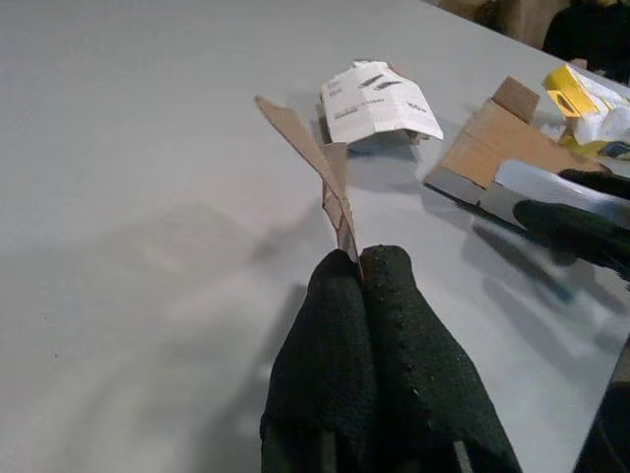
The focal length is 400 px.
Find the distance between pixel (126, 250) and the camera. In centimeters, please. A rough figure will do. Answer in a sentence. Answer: The estimated depth of pixel (126, 250) from the camera is 23 centimeters.
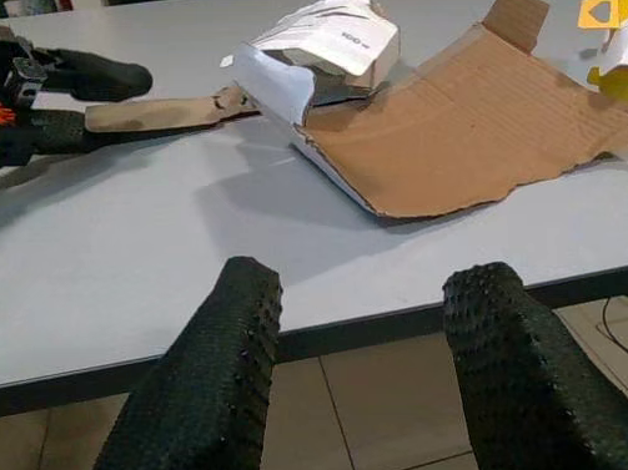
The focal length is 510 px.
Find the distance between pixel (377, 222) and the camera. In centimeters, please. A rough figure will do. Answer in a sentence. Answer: The estimated depth of pixel (377, 222) from the camera is 24 centimeters.
